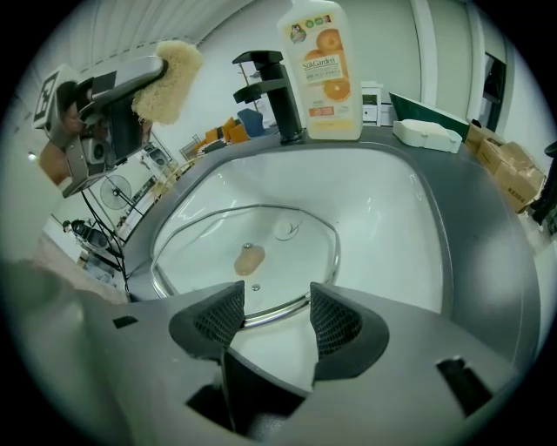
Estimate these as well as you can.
In this image, the depth of pixel (x=342, y=144) is roughly 19 cm.
Of pixel (x=363, y=145) and pixel (x=232, y=213), the one with the larger depth is pixel (x=232, y=213).
Pixel (x=271, y=175) and pixel (x=342, y=144) sit about 17 cm from each other.
Looking through the camera, pixel (x=270, y=142) is about 29 cm away.
The distance from pixel (x=232, y=213) to pixel (x=270, y=142) is 21 cm.
